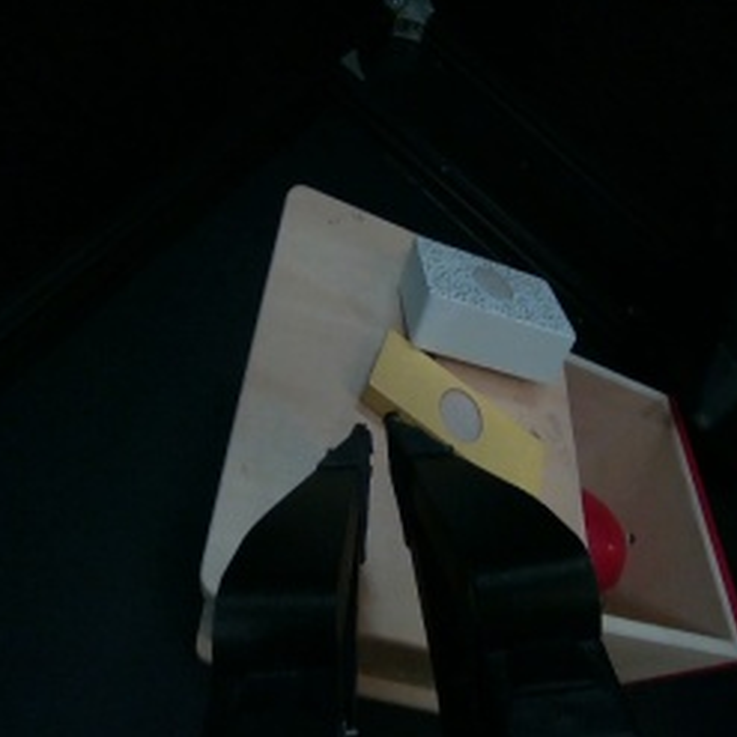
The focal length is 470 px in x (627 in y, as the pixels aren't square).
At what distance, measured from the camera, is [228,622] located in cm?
7.0

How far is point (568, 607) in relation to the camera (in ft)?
0.232

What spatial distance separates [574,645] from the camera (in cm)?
7.1

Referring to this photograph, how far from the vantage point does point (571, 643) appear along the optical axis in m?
0.071
